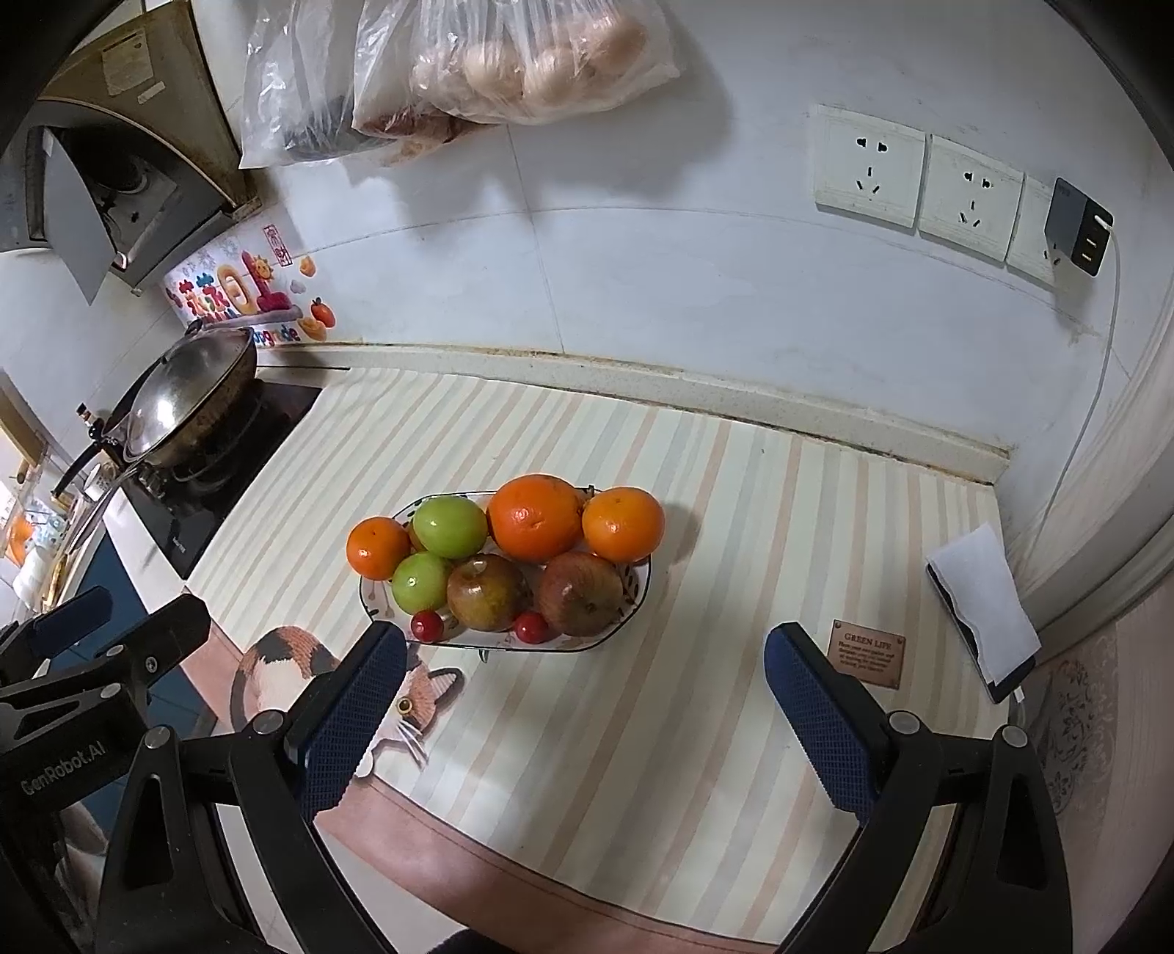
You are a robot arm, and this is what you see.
Can you confirm whether the brownish fruit near [580, 588] is narrower than 200 millimeters? (yes/no)
yes
Looking at the picture, would you say the brown label near [866, 654] is left or right of the brownish fruit near [580, 588]?
right
